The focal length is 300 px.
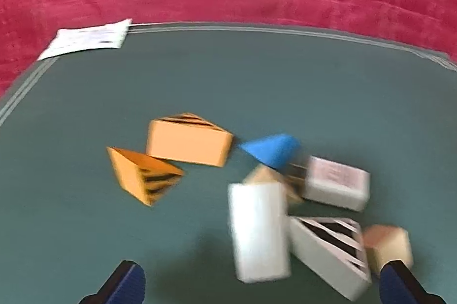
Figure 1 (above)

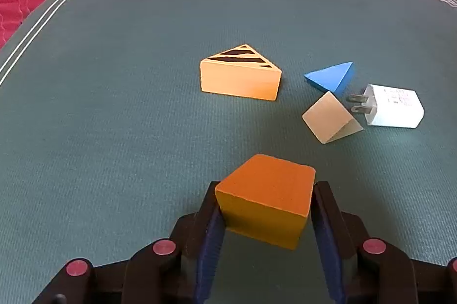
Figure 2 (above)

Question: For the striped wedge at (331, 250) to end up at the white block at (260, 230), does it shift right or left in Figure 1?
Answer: Left.

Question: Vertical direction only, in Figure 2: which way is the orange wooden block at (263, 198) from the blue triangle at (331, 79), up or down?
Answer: Down.

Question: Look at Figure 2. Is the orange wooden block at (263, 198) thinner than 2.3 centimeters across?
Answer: Nope.

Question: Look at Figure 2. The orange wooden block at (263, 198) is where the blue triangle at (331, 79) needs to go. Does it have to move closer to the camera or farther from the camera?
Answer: Closer.

